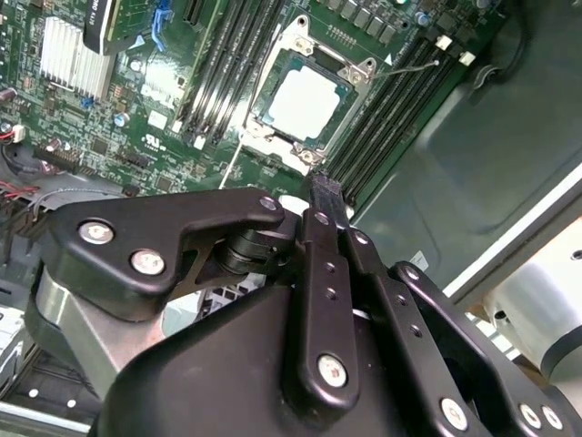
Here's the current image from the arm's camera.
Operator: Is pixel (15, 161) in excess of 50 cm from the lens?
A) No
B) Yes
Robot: A
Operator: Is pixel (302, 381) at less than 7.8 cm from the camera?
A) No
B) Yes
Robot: B
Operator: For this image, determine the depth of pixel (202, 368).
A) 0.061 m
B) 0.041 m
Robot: A
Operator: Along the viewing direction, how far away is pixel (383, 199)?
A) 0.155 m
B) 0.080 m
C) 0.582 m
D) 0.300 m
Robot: D
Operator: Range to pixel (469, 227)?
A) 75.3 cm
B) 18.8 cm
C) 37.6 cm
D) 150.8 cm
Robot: B
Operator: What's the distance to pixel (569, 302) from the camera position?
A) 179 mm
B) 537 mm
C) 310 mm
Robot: C
